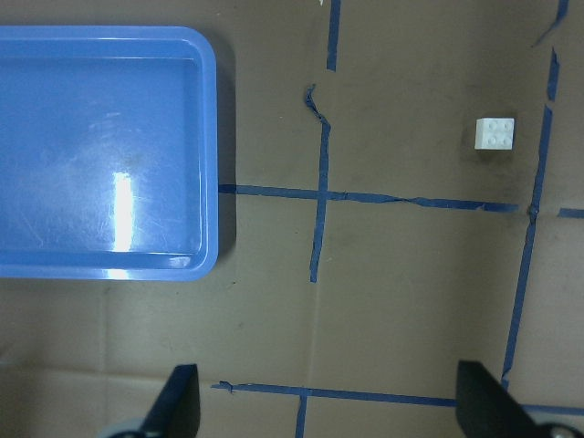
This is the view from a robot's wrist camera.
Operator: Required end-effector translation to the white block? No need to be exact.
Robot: 20 cm to the right / 12 cm up / 30 cm forward.
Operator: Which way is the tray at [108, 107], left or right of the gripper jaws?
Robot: Left.
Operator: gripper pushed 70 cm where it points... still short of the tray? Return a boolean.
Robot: False
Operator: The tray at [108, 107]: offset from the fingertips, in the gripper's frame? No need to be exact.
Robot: 22 cm to the left / 15 cm up / 32 cm forward.
